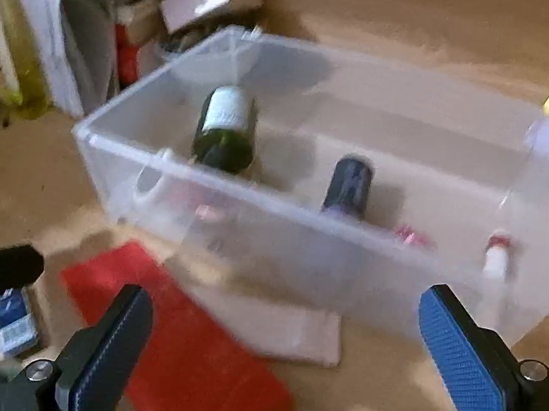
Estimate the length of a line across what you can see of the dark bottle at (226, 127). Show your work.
Physical size: about 3.8 cm
Edges: (199, 119), (254, 136)
Size in pixels = sqrt((254 - 199)^2 + (136 - 119)^2) = 58 px
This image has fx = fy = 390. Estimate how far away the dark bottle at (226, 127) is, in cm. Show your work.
Distance = focal length * physical size / size in pixels = 390 * 3.8 / 58 = 25.6 cm
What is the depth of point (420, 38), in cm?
33.1
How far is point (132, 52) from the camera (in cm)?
34.3
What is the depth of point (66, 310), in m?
0.198
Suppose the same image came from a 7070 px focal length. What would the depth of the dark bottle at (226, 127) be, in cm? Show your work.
Distance = focal length * physical size / size in pixels = 7070 * 3.8 / 58 = 463.2 cm
